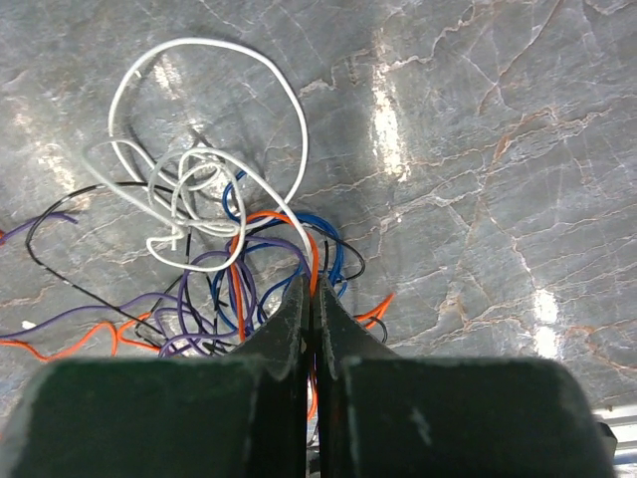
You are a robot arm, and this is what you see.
- What depth would a depth sensor at the camera report for the spot at pixel x=205, y=285? [metres]
- 0.189 m
- Less than 0.1 m from the camera: is that where the spot at pixel x=577, y=233 is?
- no
- distance from the spot at pixel x=412, y=188 to the spot at pixel x=161, y=209? [metres]
- 0.106 m
- How far back from the lens is the spot at pixel x=626, y=188? [metres]
- 0.158 m
